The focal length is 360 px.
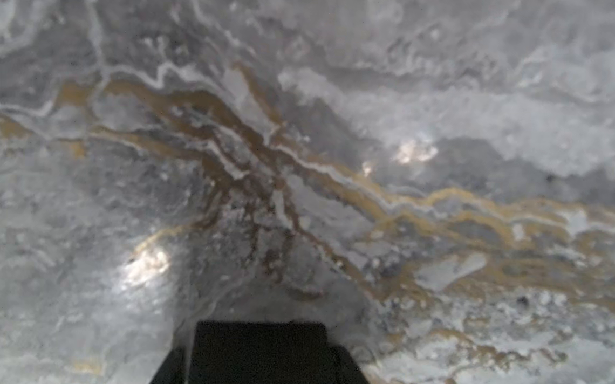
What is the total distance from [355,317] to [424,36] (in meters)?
0.062

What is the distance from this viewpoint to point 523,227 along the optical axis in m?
0.088

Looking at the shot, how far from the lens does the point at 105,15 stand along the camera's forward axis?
5.7 cm

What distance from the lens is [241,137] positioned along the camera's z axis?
71 millimetres

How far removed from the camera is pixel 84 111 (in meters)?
0.064

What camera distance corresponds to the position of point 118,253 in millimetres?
79

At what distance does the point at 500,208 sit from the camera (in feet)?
0.280

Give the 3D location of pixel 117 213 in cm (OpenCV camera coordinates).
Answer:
(-4.1, 0.4, 7.4)

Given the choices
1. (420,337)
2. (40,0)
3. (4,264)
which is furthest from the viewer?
(420,337)

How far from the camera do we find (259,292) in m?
0.088

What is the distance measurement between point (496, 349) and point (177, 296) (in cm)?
8.3

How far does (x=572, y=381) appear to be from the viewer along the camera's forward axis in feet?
0.372

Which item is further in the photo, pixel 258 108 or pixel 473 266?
pixel 473 266

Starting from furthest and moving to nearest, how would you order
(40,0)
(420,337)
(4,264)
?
(420,337) > (4,264) > (40,0)

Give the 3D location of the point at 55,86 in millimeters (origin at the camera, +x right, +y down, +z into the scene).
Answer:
(-48, -18, 61)

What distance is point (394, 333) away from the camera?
0.099 metres

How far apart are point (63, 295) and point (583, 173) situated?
0.119 meters

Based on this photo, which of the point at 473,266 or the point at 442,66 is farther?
the point at 473,266

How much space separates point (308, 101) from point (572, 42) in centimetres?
4.8

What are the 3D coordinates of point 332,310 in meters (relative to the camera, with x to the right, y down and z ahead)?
(0.005, 0.027, 0.093)

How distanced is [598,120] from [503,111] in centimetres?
1.9

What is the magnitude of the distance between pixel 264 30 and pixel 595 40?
0.197 ft
